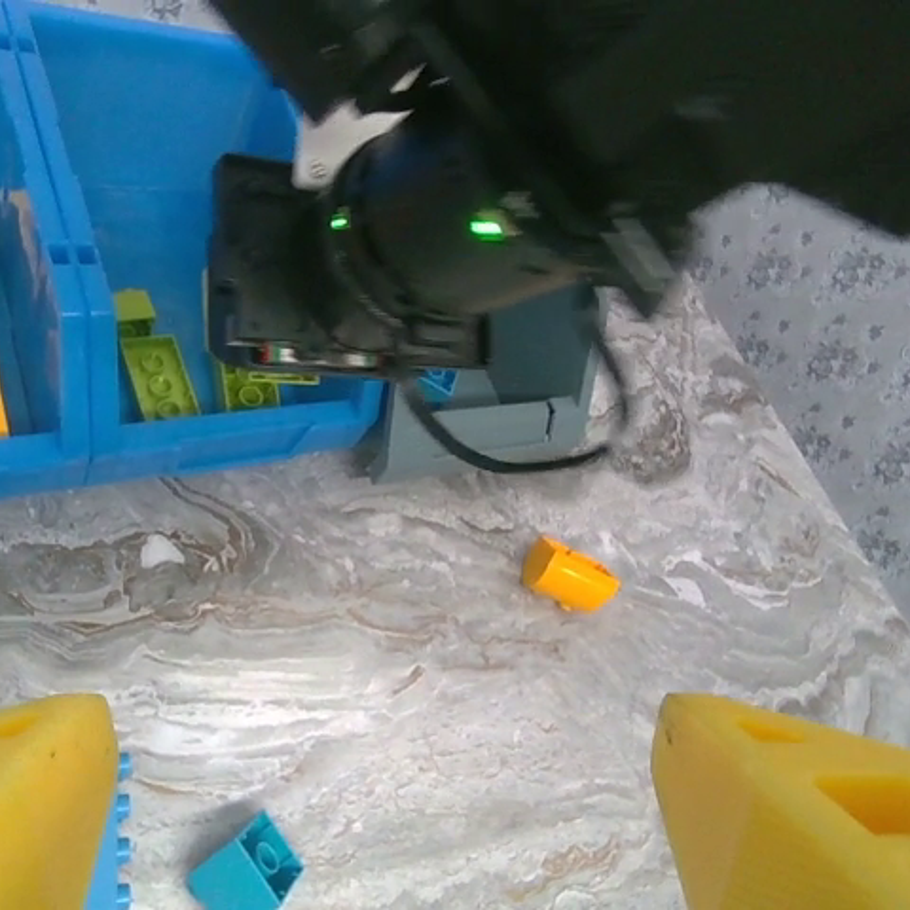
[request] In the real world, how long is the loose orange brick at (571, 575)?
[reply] 5.6 cm.
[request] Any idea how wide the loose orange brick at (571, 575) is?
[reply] 3.5 cm.
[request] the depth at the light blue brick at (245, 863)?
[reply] 29.8 cm.
